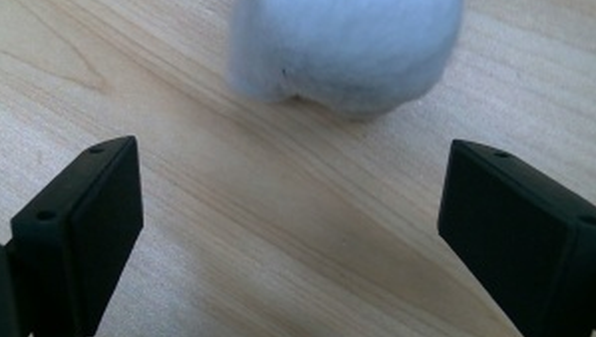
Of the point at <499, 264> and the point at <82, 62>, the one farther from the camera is the point at <82, 62>.
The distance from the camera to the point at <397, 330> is 13.0 cm.
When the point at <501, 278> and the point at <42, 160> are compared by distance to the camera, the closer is the point at <501, 278>.
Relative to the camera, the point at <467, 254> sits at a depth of 9.4 cm.
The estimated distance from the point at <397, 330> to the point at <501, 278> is 5.3 cm.
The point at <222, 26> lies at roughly 12.9 cm from the camera.
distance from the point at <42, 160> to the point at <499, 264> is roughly 12.3 cm
